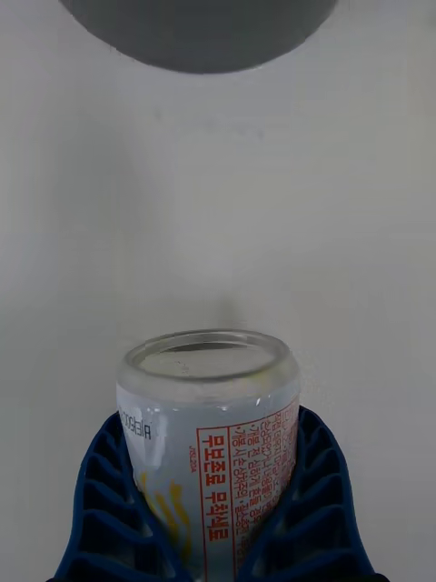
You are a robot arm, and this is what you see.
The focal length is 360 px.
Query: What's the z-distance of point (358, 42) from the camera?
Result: 0.178m
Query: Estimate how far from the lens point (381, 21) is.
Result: 0.180m
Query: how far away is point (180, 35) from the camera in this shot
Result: 0.142m
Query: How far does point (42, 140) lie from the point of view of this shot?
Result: 0.157m
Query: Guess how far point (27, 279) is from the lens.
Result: 0.151m
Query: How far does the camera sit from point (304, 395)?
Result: 0.156m
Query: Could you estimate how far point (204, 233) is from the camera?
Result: 0.160m
